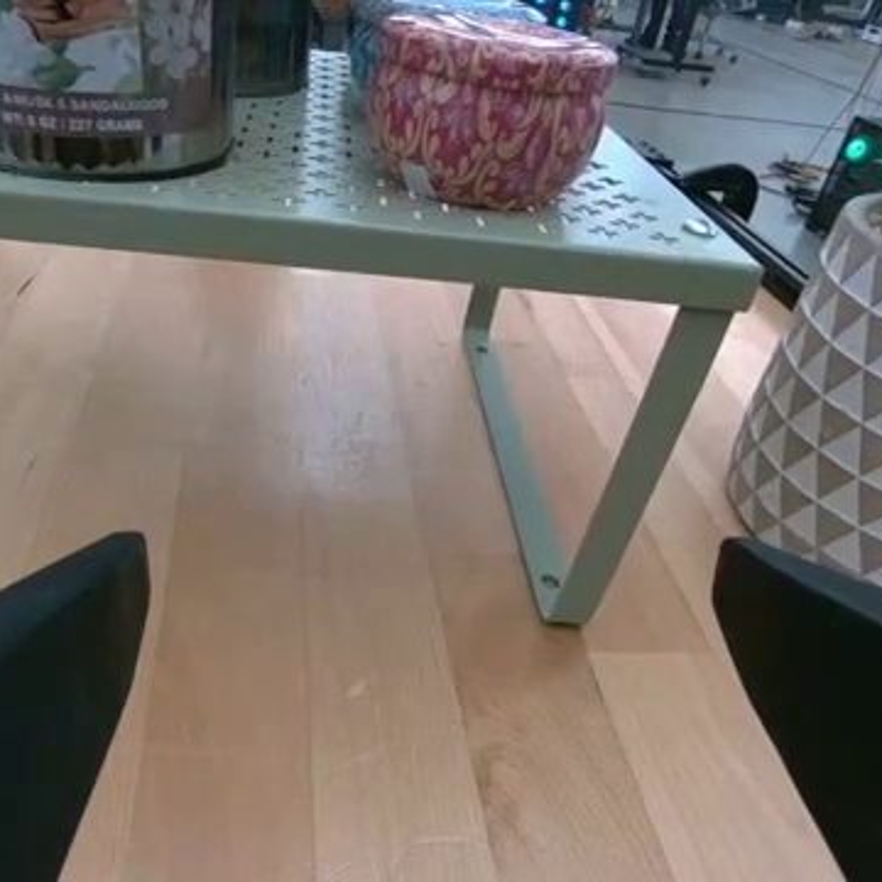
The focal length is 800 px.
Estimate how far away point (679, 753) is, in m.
0.237
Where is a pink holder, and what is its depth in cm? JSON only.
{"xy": [486, 101], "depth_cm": 18.6}
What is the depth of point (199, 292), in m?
0.441
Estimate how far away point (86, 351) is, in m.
0.375
